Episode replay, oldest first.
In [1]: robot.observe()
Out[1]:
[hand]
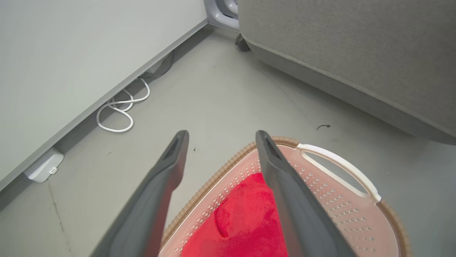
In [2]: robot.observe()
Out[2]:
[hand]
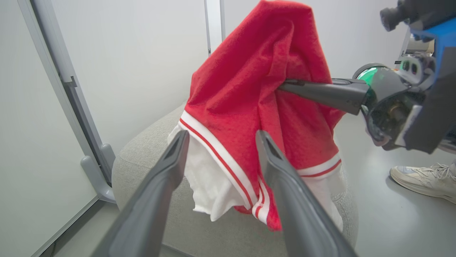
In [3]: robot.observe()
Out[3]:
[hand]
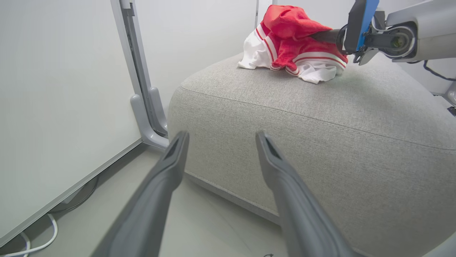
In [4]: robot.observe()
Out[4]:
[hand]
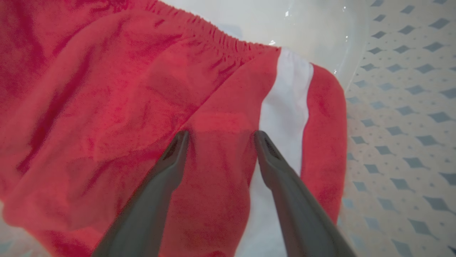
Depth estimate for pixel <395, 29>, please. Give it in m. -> Looks like 0.095 metres.
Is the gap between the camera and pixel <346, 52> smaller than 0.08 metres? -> No.
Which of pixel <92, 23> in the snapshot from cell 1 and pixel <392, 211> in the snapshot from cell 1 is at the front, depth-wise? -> The closer one is pixel <392, 211> in the snapshot from cell 1.
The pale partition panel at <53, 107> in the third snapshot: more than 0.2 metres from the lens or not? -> Yes.
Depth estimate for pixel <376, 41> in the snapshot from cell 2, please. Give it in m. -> Its depth is about 0.997 metres.
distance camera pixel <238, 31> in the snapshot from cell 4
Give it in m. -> It's 0.131 metres away.
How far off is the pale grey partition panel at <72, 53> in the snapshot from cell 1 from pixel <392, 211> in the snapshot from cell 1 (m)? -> It comes to 0.652 metres.
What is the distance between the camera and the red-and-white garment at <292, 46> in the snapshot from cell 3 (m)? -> 0.318 metres or so.
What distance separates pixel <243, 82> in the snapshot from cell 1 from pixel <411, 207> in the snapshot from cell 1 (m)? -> Roughly 0.481 metres.
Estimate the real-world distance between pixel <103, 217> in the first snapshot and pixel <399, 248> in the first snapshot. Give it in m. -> Roughly 0.537 metres in a straight line.
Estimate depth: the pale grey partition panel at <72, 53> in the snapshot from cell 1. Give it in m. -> About 0.392 metres.
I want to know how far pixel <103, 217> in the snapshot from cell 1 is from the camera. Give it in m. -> Close to 0.397 metres.
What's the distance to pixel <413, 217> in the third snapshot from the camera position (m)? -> Approximately 0.222 metres.
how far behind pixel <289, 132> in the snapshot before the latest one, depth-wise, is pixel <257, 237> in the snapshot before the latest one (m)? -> My estimate is 0.155 metres.
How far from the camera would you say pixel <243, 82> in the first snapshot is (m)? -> Looks like 0.548 metres.
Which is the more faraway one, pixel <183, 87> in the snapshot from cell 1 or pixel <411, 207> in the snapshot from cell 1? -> pixel <183, 87> in the snapshot from cell 1
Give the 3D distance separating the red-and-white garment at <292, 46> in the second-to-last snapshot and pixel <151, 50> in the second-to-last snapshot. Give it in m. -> Approximately 0.481 metres.
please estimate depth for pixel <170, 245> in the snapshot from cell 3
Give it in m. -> About 0.415 metres from the camera.
